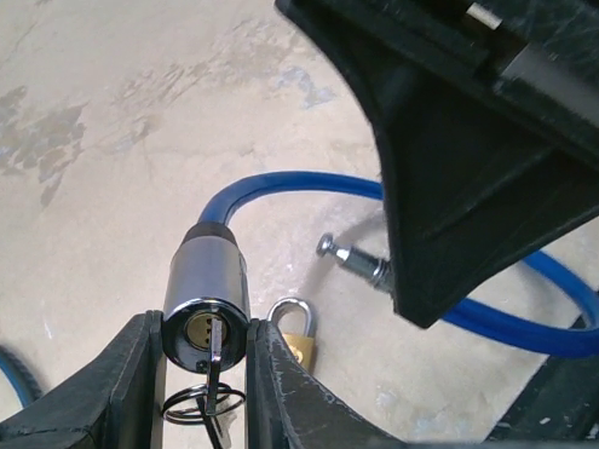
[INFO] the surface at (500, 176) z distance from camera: 14.7 cm
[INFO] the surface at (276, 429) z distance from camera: 7.4 cm
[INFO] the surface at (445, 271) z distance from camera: 17.3 cm
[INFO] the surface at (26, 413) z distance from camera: 7.5 cm
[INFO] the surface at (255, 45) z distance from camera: 49.4 cm
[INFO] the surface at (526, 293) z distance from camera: 33.7 cm
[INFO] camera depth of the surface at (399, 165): 15.2 cm
